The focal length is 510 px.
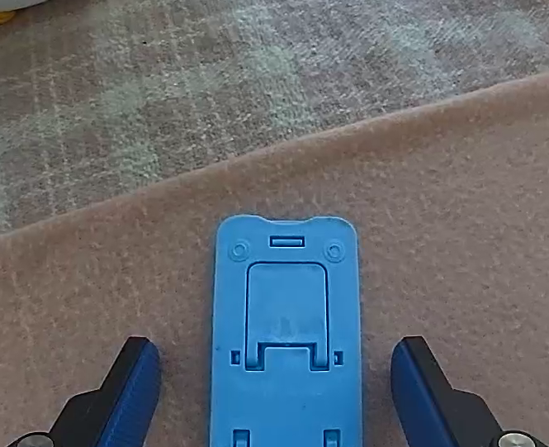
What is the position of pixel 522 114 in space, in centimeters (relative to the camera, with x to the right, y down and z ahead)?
(8.0, -3.5, 14.9)

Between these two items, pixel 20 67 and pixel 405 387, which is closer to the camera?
pixel 405 387

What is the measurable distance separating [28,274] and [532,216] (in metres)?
0.147

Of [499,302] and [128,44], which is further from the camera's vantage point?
[128,44]

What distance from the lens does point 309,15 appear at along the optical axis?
0.161 meters

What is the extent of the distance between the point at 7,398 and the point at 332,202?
0.105 metres

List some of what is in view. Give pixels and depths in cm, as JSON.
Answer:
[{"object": "blue phone stand", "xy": [286, 369], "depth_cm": 11.9}]

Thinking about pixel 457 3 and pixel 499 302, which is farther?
pixel 457 3

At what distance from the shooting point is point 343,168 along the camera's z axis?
5.58 inches

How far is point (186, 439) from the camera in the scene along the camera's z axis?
0.119 metres

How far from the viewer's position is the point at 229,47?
0.510 ft

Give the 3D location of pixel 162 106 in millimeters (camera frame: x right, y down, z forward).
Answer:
(-34, -35, 148)

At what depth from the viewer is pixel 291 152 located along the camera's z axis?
5.62 inches

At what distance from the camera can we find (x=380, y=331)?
12.8 cm

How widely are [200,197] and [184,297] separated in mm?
28

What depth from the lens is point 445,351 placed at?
12.6 centimetres

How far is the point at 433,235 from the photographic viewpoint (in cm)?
13.6

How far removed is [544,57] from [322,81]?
85 mm
